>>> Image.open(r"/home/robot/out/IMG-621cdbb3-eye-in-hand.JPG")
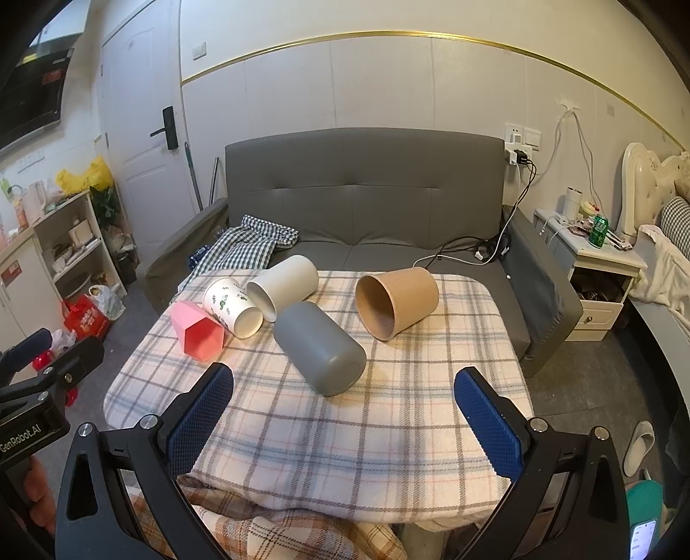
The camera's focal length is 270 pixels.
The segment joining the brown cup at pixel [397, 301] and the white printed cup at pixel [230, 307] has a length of 220 mm.
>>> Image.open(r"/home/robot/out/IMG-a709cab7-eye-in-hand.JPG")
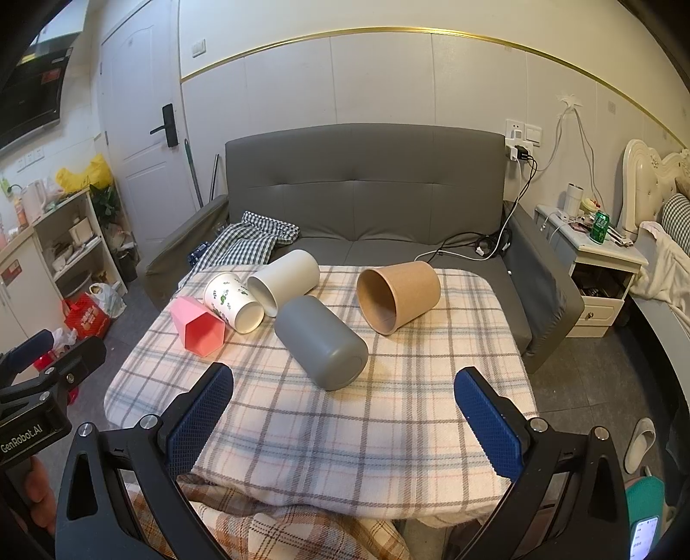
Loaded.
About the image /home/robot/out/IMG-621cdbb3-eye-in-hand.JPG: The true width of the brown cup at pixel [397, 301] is 79 mm.
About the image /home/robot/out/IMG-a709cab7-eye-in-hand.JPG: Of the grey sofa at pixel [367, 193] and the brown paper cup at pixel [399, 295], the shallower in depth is the brown paper cup.
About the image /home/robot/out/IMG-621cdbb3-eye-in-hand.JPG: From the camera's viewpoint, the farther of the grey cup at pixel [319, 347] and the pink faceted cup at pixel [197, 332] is the pink faceted cup.
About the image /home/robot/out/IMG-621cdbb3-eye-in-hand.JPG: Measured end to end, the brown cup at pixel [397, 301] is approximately 118 mm.
